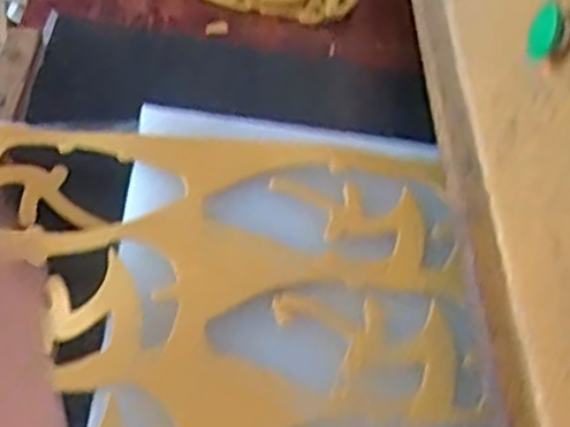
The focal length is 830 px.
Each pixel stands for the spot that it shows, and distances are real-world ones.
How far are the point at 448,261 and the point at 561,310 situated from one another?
4.52 inches

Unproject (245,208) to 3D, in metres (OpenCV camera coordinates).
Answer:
(-0.033, -0.004, 0.682)

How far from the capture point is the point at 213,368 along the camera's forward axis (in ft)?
1.896

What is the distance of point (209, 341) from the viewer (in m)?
0.592

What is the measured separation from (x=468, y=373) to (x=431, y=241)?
0.127 metres

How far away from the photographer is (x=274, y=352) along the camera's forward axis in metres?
0.599

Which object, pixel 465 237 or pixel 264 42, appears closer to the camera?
pixel 465 237

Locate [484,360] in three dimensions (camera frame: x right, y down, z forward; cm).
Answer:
(13.6, 10.2, 60.2)

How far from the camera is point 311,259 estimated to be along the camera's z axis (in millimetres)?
660

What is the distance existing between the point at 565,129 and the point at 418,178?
145mm

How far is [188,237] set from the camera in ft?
2.146

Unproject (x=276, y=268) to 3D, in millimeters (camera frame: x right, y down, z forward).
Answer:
(-7, 43, 646)

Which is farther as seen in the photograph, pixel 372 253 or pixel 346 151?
pixel 346 151

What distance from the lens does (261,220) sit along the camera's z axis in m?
0.681

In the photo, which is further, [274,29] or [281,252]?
[274,29]

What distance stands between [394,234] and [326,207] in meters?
0.059

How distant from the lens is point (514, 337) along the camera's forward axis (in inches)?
23.10

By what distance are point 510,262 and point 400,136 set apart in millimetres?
198

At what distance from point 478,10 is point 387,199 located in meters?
0.273

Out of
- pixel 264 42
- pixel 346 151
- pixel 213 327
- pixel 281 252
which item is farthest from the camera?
pixel 264 42

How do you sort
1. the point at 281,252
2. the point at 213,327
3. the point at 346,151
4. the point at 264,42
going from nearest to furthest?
the point at 213,327 < the point at 281,252 < the point at 346,151 < the point at 264,42

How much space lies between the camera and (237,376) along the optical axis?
0.580 meters

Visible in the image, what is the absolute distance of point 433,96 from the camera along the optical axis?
789 mm
